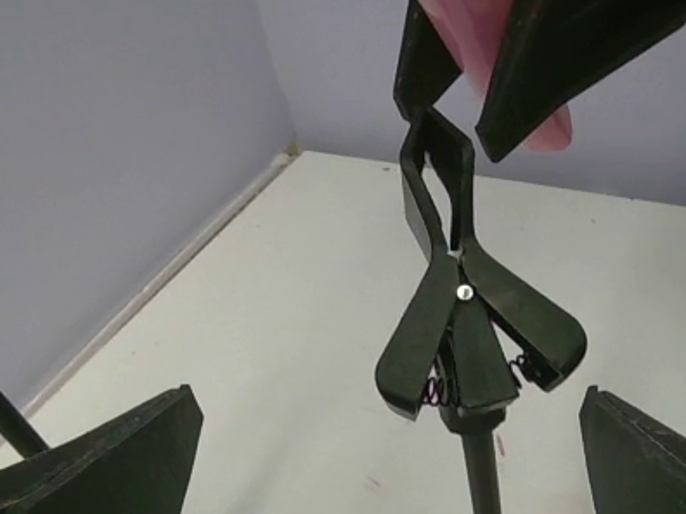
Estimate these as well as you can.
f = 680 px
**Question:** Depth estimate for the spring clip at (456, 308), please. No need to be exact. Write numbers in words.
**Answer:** one hundred sixty-five millimetres

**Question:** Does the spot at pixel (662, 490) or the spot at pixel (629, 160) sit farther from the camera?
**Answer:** the spot at pixel (629, 160)

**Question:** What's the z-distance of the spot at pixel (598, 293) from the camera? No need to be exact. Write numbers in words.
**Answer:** five hundred eighty millimetres

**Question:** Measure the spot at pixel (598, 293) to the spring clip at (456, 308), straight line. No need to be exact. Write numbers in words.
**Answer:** four hundred sixty millimetres

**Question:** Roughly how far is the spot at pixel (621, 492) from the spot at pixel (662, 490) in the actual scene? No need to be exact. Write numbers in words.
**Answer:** twenty-one millimetres

